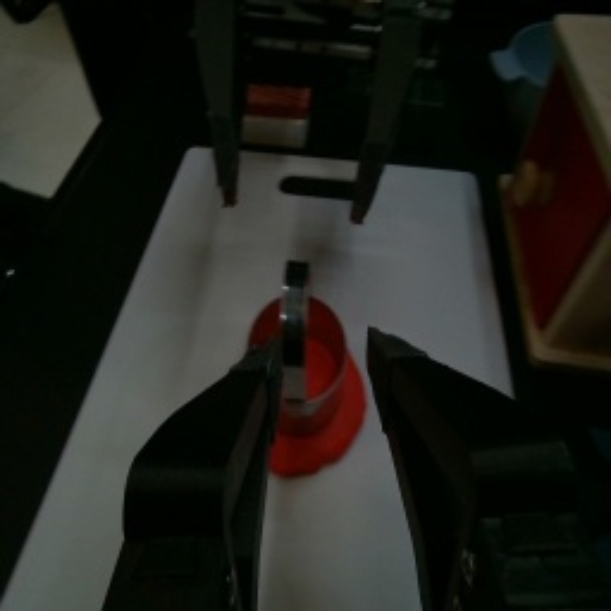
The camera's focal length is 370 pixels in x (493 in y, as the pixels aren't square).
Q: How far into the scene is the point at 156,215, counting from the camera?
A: It's about 33.5 centimeters away.
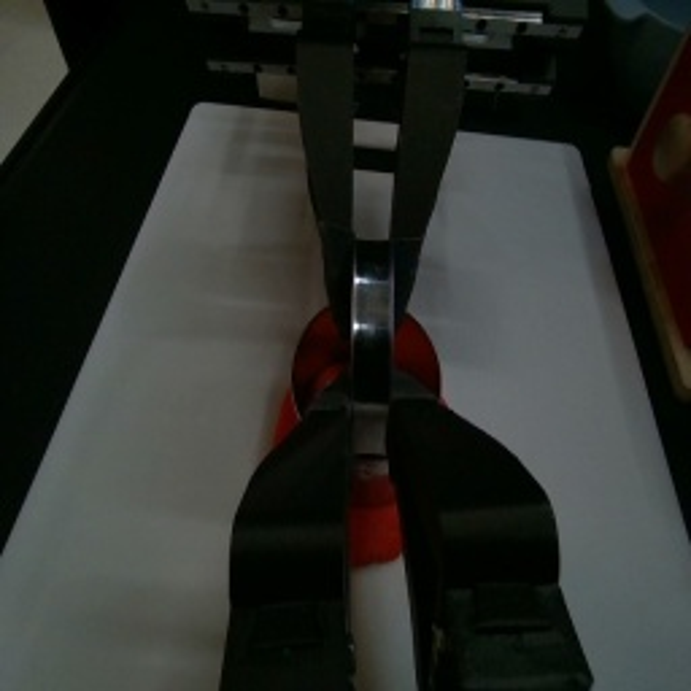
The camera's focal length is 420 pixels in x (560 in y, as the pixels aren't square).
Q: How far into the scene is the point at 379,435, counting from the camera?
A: It's about 12.7 centimeters away.
